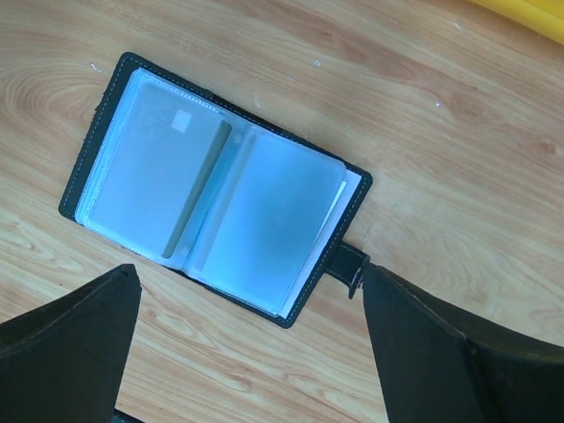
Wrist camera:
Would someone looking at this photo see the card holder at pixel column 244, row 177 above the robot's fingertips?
yes
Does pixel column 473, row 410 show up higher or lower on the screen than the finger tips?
lower
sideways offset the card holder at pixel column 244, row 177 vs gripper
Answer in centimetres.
0.2 centimeters to the right
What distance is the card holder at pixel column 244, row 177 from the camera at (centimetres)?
23.0 centimeters
